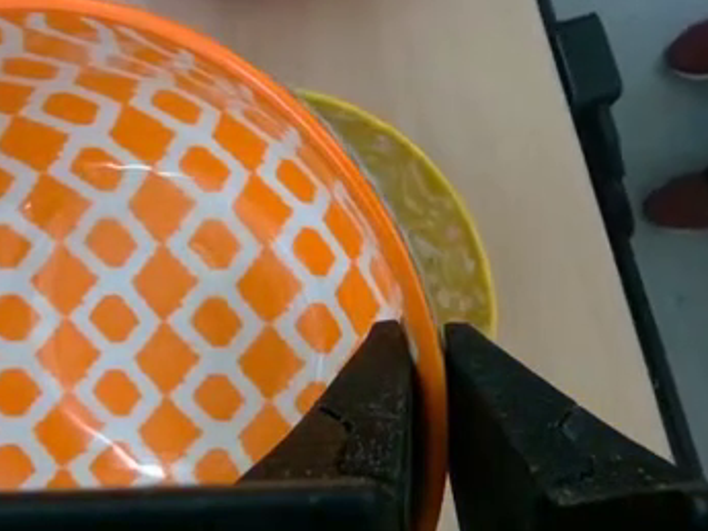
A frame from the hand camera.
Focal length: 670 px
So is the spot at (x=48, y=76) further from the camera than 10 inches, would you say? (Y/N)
N.
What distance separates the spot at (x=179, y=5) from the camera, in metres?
Roughly 0.251 metres.
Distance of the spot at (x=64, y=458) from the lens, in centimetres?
Its depth is about 14.4 centimetres.
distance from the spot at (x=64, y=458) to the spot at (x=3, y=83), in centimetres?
It comes to 7.9 centimetres.
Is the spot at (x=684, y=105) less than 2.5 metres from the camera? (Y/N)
Y.
